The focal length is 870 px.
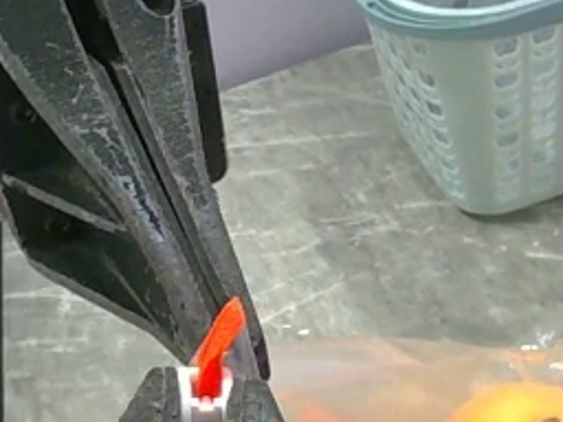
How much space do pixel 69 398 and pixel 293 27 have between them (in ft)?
1.36

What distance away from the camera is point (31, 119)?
0.635 feet

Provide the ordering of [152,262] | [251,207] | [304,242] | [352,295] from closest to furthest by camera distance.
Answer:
[152,262] → [352,295] → [304,242] → [251,207]

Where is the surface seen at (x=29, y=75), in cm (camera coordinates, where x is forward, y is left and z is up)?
(16.7, 4.8, 2.6)

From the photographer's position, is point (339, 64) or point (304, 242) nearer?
point (304, 242)

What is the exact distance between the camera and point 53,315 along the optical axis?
63.0 centimetres

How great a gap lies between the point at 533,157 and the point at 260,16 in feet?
1.11

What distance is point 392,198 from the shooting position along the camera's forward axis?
0.64 metres

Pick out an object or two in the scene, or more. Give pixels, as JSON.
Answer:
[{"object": "clear plastic zip-top bag", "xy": [399, 392]}]

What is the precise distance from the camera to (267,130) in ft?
2.42

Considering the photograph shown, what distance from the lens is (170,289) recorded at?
164 mm

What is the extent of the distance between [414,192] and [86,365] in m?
0.27

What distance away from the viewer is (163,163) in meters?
0.17

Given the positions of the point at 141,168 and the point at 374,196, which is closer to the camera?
the point at 141,168

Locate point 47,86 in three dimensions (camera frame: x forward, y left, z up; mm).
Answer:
(167, 45, 24)

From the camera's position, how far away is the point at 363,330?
550 millimetres

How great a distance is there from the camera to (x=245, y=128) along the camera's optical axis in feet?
2.45
